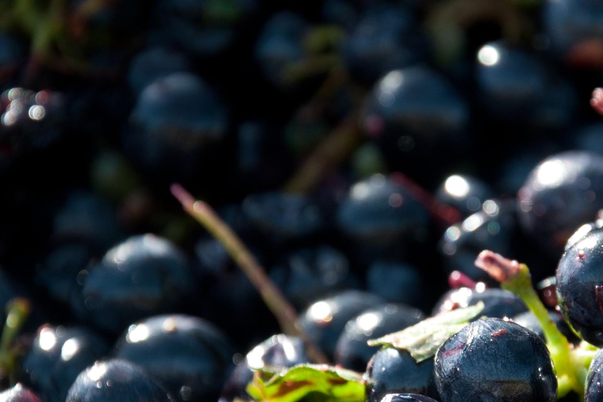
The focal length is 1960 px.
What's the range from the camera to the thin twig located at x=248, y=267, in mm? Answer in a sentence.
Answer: Seen from the camera, the thin twig located at x=248, y=267 lies at a depth of 218mm.
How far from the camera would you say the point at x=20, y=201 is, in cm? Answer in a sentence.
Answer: The range from the camera to the point at x=20, y=201 is 23.9cm.
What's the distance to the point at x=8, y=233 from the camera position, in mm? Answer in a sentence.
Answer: The range from the camera to the point at x=8, y=233 is 240mm.
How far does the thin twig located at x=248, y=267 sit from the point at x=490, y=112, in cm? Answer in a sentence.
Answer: The real-world distance between the point at x=490, y=112 and the thin twig located at x=248, y=267 is approximately 3.9cm.
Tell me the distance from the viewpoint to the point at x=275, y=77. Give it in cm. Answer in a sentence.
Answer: In camera coordinates, the point at x=275, y=77 has a depth of 24.4cm.
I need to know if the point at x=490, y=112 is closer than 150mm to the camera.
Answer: No
